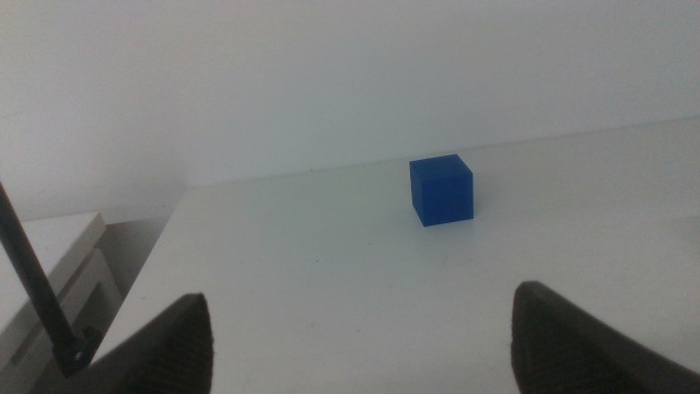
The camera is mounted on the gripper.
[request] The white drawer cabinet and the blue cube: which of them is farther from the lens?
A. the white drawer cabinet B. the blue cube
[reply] A.
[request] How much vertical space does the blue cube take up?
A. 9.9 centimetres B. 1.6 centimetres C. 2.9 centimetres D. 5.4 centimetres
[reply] D.
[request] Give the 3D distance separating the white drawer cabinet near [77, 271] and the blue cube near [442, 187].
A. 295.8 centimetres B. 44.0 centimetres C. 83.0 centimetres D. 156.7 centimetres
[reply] B.
